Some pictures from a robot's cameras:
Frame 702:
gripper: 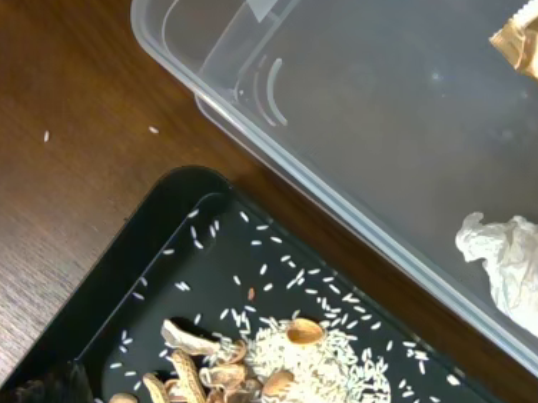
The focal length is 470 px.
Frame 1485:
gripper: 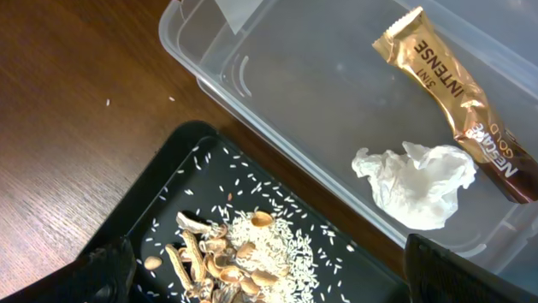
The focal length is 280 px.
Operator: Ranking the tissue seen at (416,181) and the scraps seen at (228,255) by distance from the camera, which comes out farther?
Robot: The scraps
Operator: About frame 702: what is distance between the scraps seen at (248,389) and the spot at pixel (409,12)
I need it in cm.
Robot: 23.6 centimetres
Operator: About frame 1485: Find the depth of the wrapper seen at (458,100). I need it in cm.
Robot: 22.4 centimetres
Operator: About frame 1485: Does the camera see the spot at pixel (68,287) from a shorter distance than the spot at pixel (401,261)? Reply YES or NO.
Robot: YES
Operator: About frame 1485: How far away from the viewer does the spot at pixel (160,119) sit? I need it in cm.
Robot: 28.4 centimetres
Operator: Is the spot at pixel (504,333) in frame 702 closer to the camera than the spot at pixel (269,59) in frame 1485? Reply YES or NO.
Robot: YES
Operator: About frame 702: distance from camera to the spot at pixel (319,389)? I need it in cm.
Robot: 25.4 centimetres
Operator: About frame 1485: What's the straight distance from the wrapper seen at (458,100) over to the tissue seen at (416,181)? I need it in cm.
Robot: 8.2 centimetres
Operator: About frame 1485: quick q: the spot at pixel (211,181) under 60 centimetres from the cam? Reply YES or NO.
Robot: YES
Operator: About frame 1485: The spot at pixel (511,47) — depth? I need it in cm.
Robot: 24.9 centimetres
